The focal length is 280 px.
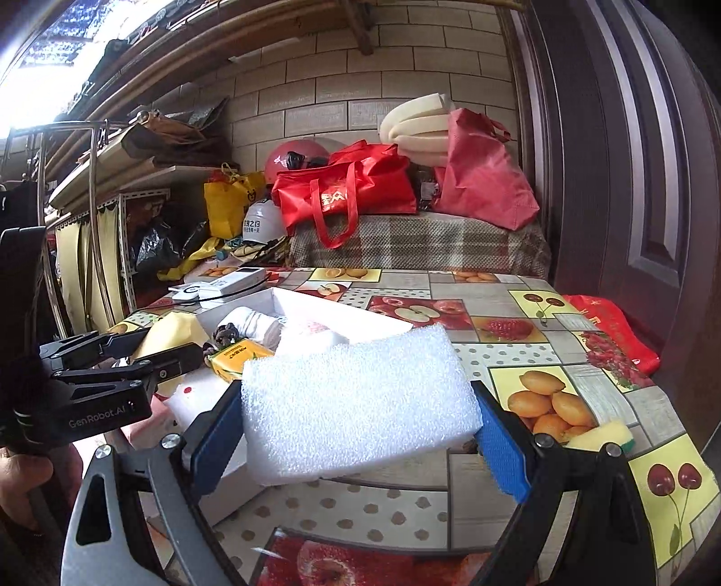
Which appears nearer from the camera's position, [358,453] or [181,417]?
[358,453]

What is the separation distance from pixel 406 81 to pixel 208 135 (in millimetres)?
874

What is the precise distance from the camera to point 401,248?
73.5 cm

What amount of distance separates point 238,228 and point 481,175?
0.830m

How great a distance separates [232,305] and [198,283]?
0.255 m

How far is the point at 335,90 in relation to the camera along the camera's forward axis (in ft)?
2.915

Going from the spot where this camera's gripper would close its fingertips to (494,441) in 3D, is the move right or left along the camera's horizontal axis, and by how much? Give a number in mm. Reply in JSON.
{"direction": "right", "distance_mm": 46}

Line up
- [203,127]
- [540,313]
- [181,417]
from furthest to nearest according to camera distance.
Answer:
[203,127] > [540,313] > [181,417]

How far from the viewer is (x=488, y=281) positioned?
542mm

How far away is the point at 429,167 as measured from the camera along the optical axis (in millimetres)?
784

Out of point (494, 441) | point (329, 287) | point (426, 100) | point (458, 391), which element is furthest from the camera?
point (426, 100)

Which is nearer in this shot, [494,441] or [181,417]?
[494,441]

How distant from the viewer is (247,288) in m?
0.482

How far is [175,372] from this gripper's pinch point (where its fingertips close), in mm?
112

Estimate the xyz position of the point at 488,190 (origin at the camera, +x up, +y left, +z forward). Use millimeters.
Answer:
(287, -329, 602)

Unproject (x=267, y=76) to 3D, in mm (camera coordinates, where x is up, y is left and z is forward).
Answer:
(1038, 406, 892)

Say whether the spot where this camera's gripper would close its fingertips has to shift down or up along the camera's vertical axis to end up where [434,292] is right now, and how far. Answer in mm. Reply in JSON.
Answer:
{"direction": "up", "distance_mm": 61}

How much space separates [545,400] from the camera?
220mm

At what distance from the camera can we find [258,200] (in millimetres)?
913

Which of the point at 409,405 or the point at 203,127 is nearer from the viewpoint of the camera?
the point at 409,405

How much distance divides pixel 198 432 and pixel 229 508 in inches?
4.42

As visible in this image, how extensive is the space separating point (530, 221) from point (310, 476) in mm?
723

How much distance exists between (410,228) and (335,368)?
662 mm

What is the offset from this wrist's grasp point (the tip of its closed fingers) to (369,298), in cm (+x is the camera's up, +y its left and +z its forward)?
(4.8, -2.1, 36.0)

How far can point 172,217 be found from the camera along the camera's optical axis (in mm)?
962

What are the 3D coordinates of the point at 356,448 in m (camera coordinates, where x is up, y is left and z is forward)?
(-0.050, 0.000, 0.089)

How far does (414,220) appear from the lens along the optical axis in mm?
701
